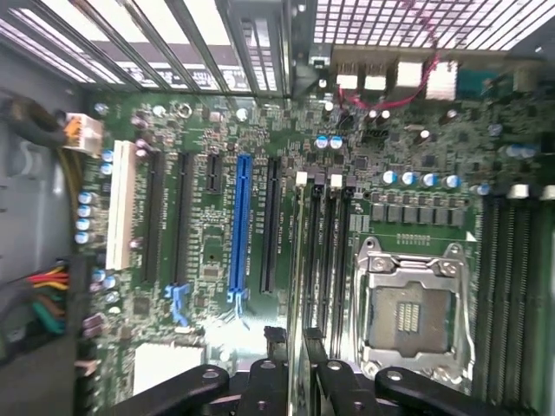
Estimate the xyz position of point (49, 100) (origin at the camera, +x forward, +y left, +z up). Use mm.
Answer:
(214, 144, 71)

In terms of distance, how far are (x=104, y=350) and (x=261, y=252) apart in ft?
0.431

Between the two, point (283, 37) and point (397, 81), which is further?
point (397, 81)

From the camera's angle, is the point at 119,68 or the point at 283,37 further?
the point at 119,68

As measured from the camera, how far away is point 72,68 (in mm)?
205

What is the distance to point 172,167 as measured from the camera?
0.237 meters

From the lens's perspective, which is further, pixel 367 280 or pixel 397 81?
pixel 367 280

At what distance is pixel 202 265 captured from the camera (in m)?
0.235

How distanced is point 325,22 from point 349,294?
0.164 m

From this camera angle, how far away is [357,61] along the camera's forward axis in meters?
0.209

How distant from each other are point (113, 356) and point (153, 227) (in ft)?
0.315

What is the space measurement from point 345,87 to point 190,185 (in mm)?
121

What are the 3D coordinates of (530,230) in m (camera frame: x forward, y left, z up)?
(0.223, -0.167, -0.012)

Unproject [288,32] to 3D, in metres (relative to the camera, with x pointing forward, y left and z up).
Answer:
(0.155, -0.005, 0.082)

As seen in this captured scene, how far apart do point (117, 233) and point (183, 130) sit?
0.272 feet

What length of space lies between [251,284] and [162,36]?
6.12 inches

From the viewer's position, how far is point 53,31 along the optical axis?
163mm

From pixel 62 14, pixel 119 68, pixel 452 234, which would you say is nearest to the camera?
pixel 62 14

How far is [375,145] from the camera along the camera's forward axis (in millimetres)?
230

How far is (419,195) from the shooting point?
0.748ft

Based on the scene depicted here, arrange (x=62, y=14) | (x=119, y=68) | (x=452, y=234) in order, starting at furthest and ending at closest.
1. (x=452, y=234)
2. (x=119, y=68)
3. (x=62, y=14)

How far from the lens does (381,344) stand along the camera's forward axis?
22.5cm

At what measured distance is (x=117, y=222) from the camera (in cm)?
22.6
